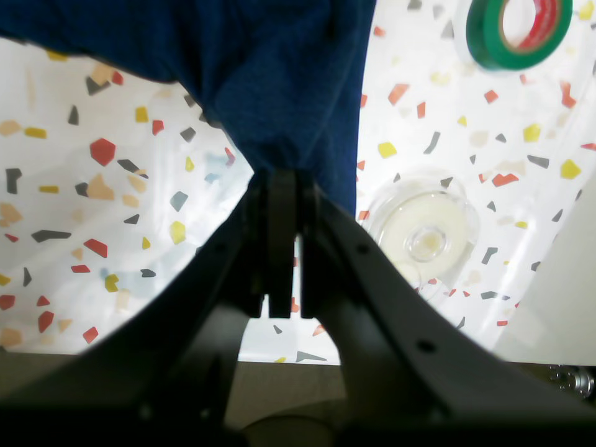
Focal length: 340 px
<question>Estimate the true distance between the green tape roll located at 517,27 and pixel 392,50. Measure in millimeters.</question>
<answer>75 mm</answer>
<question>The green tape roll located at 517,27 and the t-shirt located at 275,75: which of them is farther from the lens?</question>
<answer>the green tape roll</answer>
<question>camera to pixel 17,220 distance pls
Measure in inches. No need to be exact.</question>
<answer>7 in</answer>
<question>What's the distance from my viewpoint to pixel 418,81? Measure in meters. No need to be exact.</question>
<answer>0.20 m</answer>
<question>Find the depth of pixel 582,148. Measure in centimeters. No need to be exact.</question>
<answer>24 cm</answer>
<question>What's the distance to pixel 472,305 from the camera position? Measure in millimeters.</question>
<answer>276 mm</answer>
